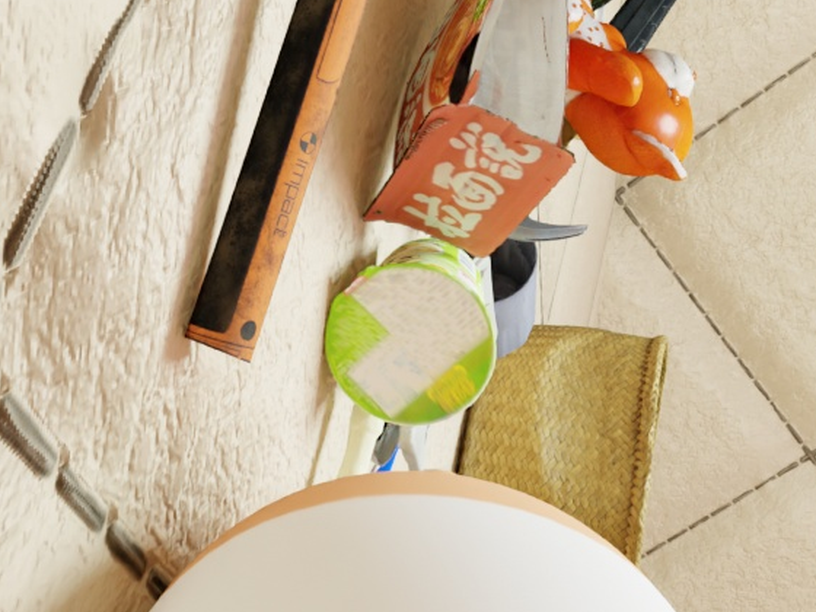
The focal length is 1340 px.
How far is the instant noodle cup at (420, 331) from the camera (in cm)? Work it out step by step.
Opposite edges: (416, 239), (416, 426)
Physical span ≈ 11.3 cm
Span in the image = 426 - 239 = 187 px
Distance from the camera = focal length * physical span / span in the image = 1340 * 11.3 / 187 = 81.0 cm
